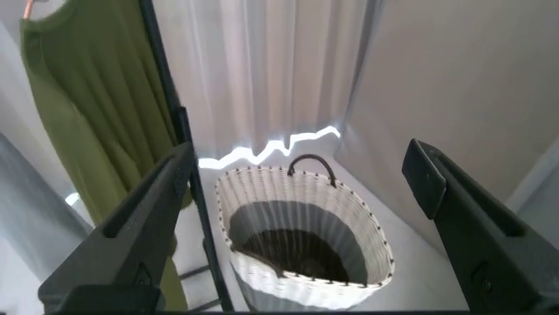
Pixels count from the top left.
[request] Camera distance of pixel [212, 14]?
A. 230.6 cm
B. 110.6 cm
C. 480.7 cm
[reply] B
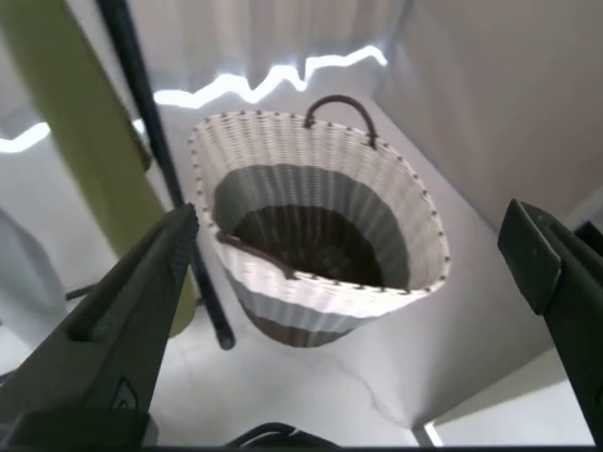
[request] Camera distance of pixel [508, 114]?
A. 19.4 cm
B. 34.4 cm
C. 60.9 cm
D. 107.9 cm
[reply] D
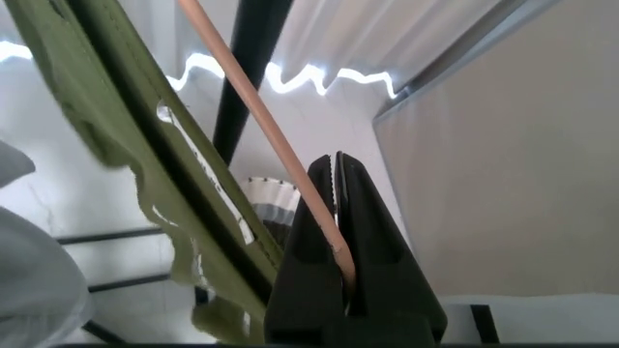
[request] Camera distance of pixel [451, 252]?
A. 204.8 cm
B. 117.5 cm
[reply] B
